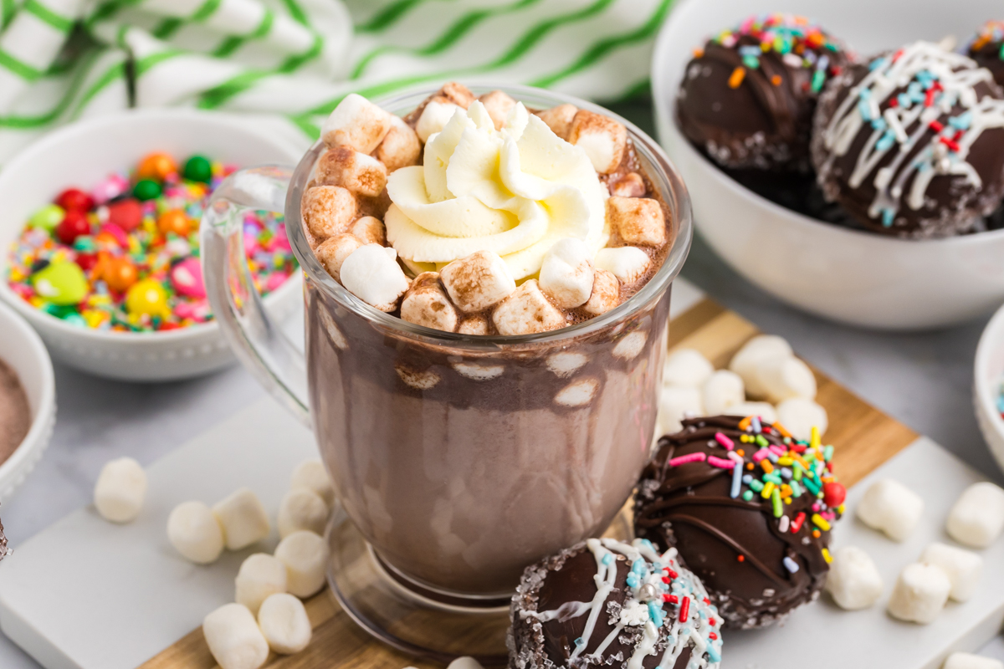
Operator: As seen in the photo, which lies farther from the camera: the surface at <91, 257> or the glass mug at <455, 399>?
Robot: The surface at <91, 257>
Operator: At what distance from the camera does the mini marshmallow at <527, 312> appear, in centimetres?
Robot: Roughly 34.2cm
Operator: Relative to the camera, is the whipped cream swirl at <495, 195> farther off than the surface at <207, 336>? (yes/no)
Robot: No
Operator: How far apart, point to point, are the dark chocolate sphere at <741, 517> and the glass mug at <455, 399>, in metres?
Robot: Roughly 0.087m
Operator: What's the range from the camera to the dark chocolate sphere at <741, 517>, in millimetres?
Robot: Roughly 400mm
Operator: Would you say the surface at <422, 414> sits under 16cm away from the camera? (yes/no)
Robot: No
